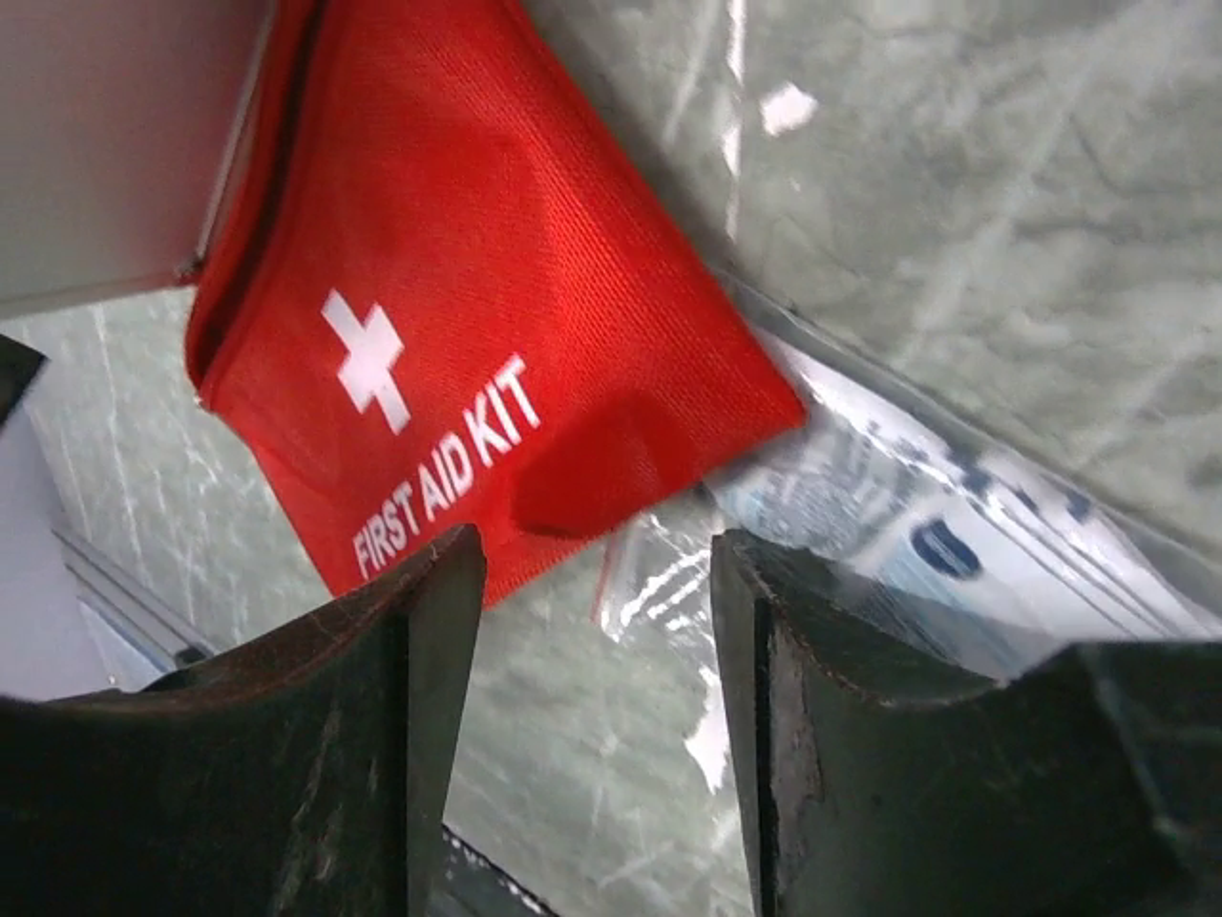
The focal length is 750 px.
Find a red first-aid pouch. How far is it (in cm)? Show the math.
Pixel: (455, 319)
Edges: (265, 57), (593, 536)
Span in the image = √((593 - 265)² + (536 - 57)²) = 581 px
Real span ≈ 12.0 cm
Distance from the camera = focal length · real span / span in the image = 750 · 12.0 / 581 = 15.5 cm
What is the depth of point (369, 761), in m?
0.073
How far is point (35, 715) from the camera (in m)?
0.037
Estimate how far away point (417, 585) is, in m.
0.111
